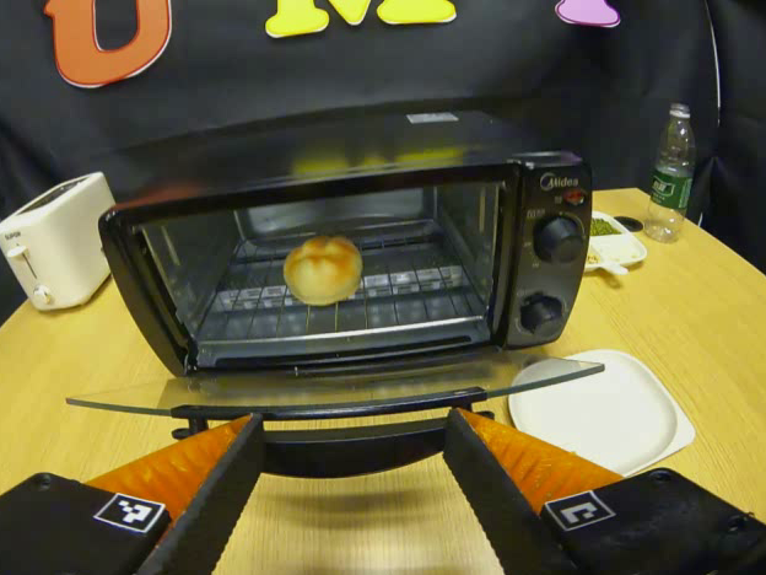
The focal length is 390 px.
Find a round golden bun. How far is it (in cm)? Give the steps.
Pixel: (323, 269)
Edge pixels: (284, 271), (362, 271)
Size in the image = 362 − 284 = 78 px
Physical size ≈ 6.5 cm
Distance from the camera = focal length × physical size ÷ size in the image = 390 × 6.5 ÷ 78 = 32.5 cm
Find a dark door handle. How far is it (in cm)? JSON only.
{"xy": [346, 451], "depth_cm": 13.3}
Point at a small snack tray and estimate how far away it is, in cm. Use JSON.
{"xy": [616, 243], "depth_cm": 40.7}
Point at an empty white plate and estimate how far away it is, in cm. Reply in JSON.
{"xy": [604, 412], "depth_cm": 22.9}
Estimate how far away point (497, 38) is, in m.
0.554
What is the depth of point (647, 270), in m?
0.375
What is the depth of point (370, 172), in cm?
21.1
